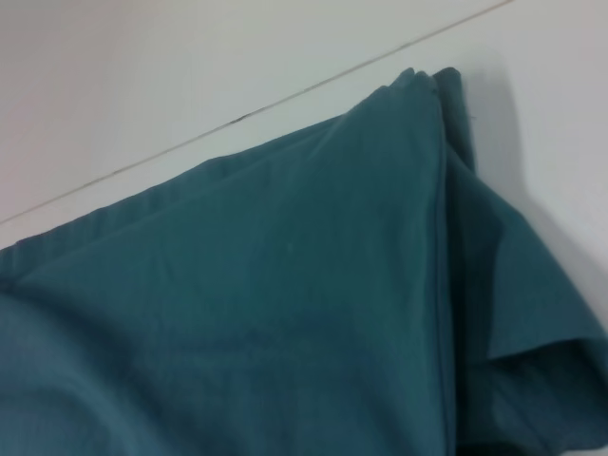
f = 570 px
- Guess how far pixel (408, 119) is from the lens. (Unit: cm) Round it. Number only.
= 28
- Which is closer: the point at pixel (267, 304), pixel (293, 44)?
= point at pixel (267, 304)
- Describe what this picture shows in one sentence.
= A close-up of a folded, dark teal piece of fabric against a whitish surface with a thin line running across it.
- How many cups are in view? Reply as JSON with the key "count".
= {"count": 0}
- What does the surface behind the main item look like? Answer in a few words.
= Pale and smooth, with a thin dark seam
